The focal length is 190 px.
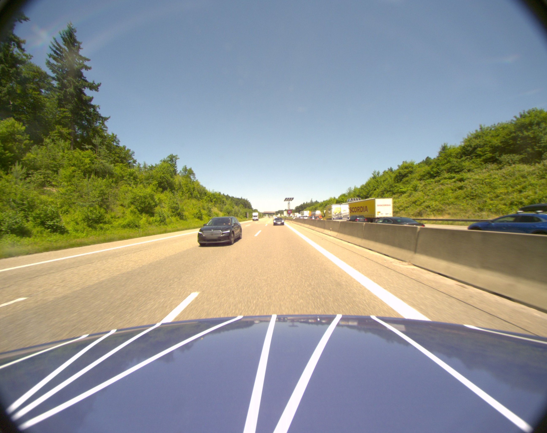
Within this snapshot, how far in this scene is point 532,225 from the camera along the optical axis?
856 centimetres

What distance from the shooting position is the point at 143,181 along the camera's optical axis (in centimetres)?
3417

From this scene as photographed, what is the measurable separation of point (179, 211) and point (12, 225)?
2254 centimetres

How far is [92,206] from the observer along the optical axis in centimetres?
1803

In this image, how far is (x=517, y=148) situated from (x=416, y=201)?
45.6ft

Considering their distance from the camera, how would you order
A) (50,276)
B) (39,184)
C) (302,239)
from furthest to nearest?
(39,184) → (302,239) → (50,276)

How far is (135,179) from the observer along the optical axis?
116 feet

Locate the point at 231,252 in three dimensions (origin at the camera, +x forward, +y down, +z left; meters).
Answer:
(9.07, 1.61, 2.04)

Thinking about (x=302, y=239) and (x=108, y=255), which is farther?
(x=302, y=239)

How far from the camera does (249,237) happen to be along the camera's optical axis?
15.3 m

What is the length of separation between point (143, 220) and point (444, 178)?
5080 cm

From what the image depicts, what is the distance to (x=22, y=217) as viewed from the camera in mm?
12370

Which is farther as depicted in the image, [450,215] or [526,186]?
[450,215]

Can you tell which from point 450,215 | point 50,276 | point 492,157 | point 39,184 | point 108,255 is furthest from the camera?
point 492,157

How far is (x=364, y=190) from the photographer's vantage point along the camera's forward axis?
242 ft

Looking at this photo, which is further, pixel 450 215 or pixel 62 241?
pixel 450 215

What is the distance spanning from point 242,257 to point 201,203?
54.5m

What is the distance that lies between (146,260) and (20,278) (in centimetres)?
320

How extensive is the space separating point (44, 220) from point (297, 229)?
69.7 ft

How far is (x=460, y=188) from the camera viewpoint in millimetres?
30646

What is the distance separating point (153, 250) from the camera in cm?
1052

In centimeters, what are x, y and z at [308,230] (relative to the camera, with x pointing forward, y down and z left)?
(2018, 125, -350)

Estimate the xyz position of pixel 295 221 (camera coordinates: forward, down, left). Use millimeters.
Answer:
(40461, 619, -4382)
